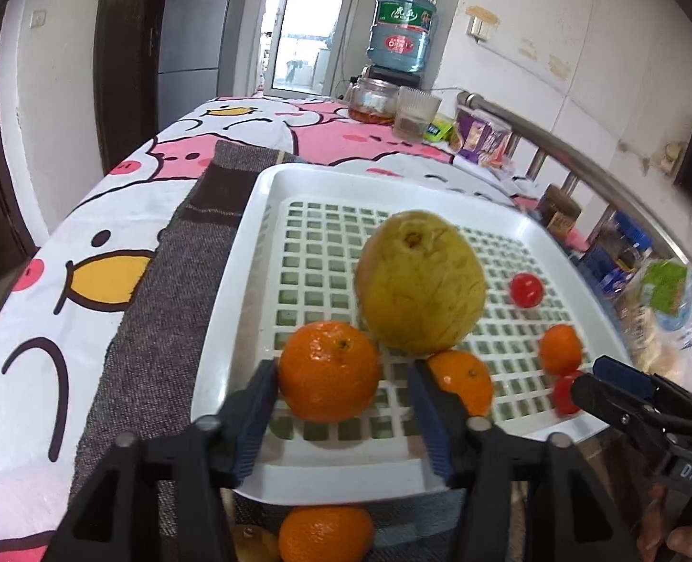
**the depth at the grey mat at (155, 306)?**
15.7 cm

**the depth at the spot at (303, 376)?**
10.5 cm

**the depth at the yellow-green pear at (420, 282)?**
11.7 cm

